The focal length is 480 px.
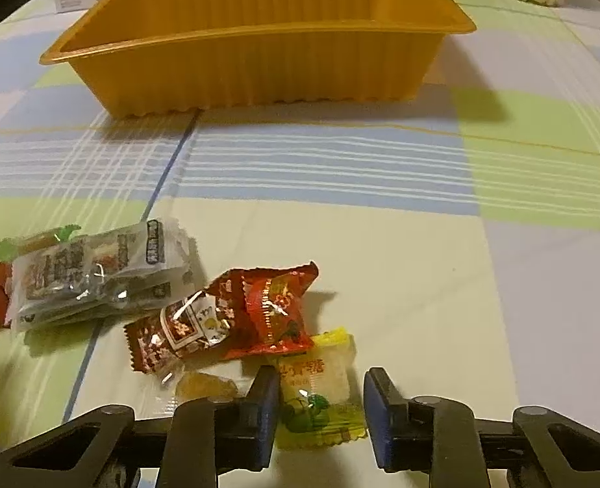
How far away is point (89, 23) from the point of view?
317 mm

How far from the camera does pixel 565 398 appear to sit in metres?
0.163

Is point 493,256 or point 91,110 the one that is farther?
point 91,110

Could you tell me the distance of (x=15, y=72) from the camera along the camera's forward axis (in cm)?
41.3

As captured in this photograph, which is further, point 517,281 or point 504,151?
point 504,151

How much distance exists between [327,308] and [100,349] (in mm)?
99

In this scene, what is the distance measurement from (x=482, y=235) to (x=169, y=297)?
5.91 inches

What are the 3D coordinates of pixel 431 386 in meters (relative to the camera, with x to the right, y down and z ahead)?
(0.049, 0.054, 0.173)

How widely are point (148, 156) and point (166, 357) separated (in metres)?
0.157

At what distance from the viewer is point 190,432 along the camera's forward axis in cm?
8.1

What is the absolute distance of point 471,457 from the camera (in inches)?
2.75

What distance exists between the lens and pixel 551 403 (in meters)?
0.162

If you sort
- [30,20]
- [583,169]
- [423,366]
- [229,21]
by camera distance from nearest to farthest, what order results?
[423,366], [583,169], [229,21], [30,20]

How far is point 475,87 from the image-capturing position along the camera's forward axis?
33.8 centimetres

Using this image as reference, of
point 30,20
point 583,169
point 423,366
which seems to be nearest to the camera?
point 423,366

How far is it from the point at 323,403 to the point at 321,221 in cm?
10.3

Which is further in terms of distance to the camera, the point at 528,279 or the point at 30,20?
the point at 30,20

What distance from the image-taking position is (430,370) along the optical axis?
0.584 ft

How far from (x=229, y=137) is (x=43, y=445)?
0.246 meters

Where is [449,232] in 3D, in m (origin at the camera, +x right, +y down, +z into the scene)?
(0.073, -0.006, 0.230)

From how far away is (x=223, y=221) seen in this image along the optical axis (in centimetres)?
24.4

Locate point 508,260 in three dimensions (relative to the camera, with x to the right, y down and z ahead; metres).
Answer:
(0.099, 0.007, 0.216)

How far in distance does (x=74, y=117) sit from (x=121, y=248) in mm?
188
